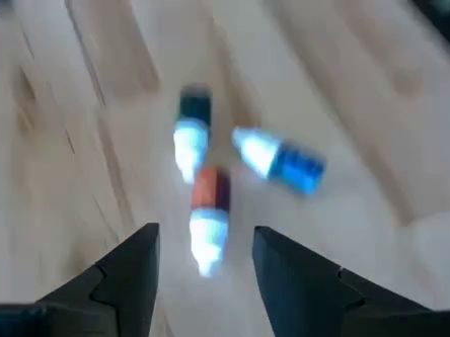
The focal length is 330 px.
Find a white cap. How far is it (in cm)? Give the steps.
Pixel: (255, 143)
Edges: (246, 162), (260, 131)
Size in the image = √((260 − 246)² + (162 − 131)²) = 34 px
Physical size ≈ 1.9 cm
Distance from the camera = focal length × physical size ÷ size in the image = 330 × 1.9 ÷ 34 = 18.4 cm
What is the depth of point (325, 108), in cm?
19.8
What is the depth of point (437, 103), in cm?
19.6
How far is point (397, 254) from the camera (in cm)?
16.0
